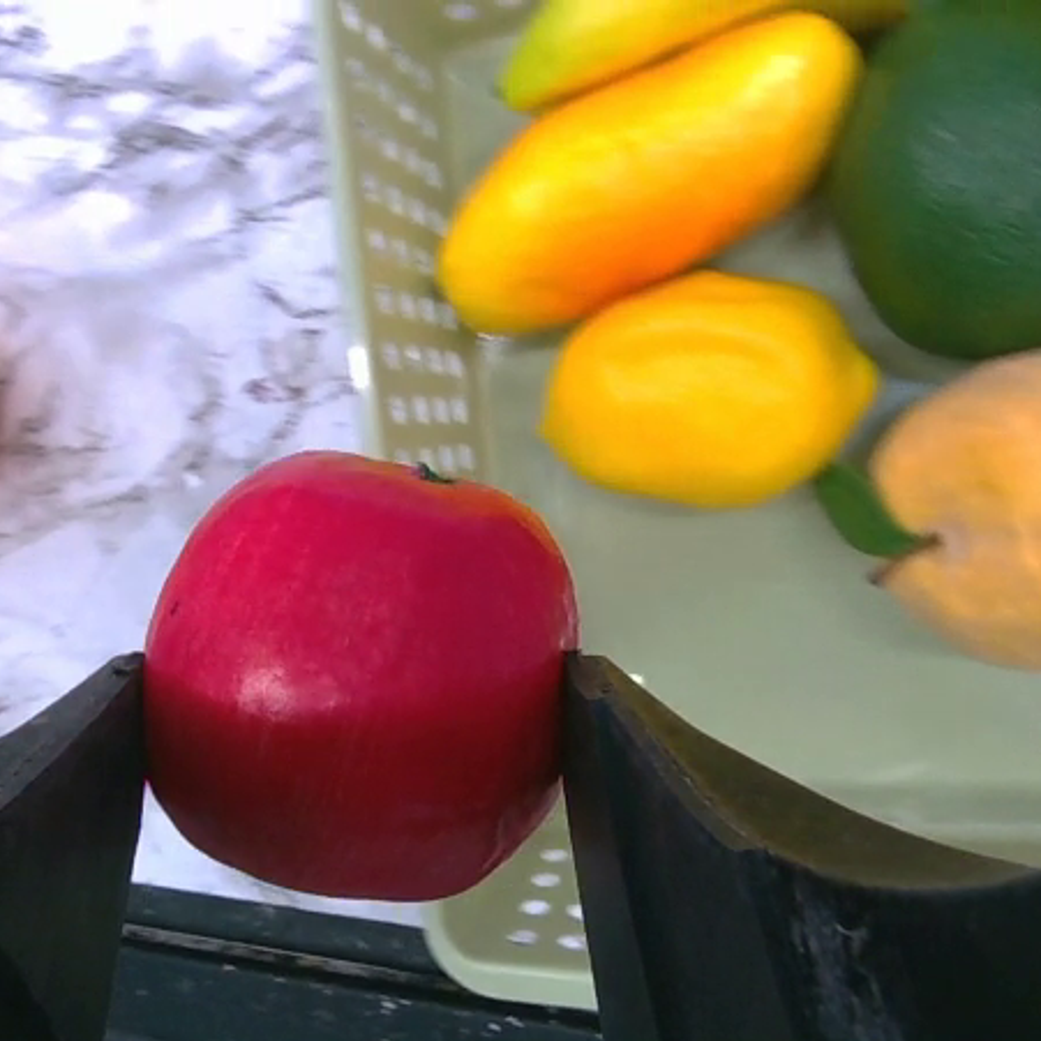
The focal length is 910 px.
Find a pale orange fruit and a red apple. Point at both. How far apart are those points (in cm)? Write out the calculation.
Pale orange fruit: pixel (1025, 508), depth ≈ 19.0 cm
Red apple: pixel (354, 670), depth ≈ 11.9 cm
Difference in the image plane ≈ 14.1 cm
Depth difference = 19.0 - 11.9 = 7.1 cm
Straight-line distance = √(difference in the image plane² + depth difference²) = √(14.1² + 7.1²) = 15.8 cm
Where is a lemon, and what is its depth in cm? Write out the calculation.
Position in the image: (702, 382)
Opposite edges: (557, 364), (864, 415)
Span in the image = √((864 - 557)² + (415 - 364)²) = 311 px
Actual span ≈ 8.1 cm
Distance = focal length · actual span / span in the image = 910 · 8.1 / 311 = 23.7 cm
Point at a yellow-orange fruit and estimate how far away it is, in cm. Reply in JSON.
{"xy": [642, 162], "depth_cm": 22.5}
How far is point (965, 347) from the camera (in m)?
0.221
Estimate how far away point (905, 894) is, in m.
0.046
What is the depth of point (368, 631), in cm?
12.0
